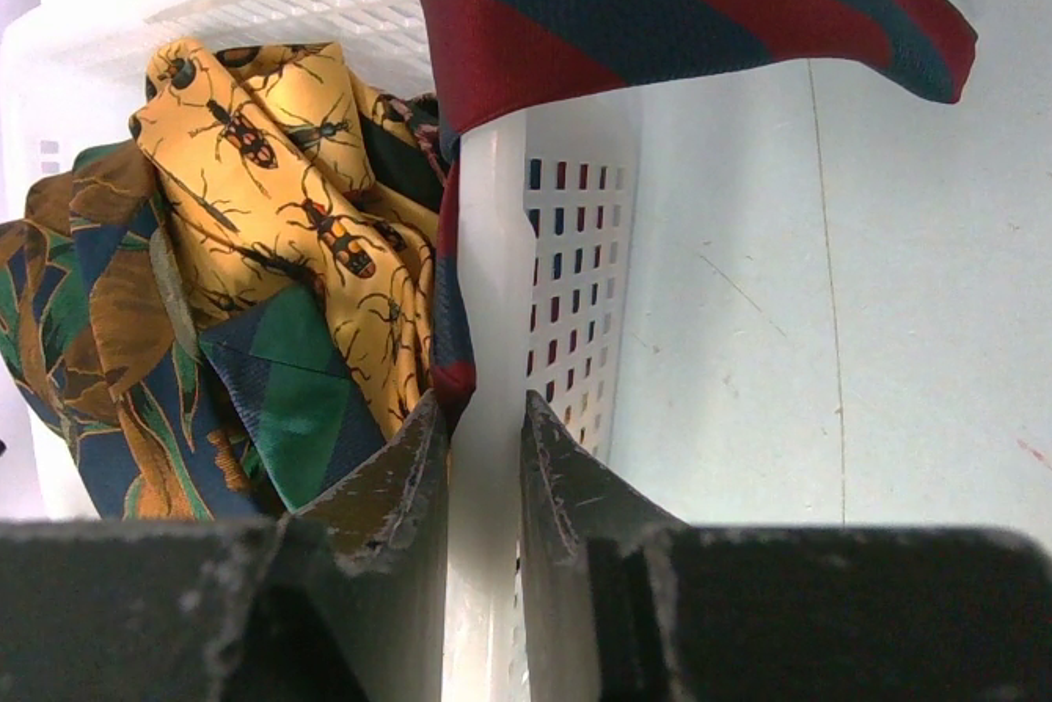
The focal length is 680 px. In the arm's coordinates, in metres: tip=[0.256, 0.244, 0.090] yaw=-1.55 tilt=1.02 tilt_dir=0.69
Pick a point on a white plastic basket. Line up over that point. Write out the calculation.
White plastic basket: at (551, 159)
Going straight down, the gripper lands at: (587, 378)
Gap right in the image ≈ 0.013 m (measured parallel to the ground, though from here the point appears left of the landing spot)
Gap up in the image ≈ 0.053 m
Image right, in the arm's axes = (cos(yaw), sin(yaw)) = (cos(-1.55), sin(-1.55)) = (0.021, -1.000)
Image up, in the arm's axes = (-sin(yaw), cos(yaw)) = (1.000, 0.021)
Move = gap right × image right + gap up × image up = 0.013 × (0.021, -1.000) + 0.053 × (1.000, 0.021) = (0.053, -0.012) m
Goal = tip + move = (0.256, 0.244) + (0.053, -0.012) = (0.309, 0.232) m
Distance to move = √(0.053² + (-0.012)²) = 0.054 m
Lined up already (within 0.02 m)? 0.054 ≥ 0.02, so no
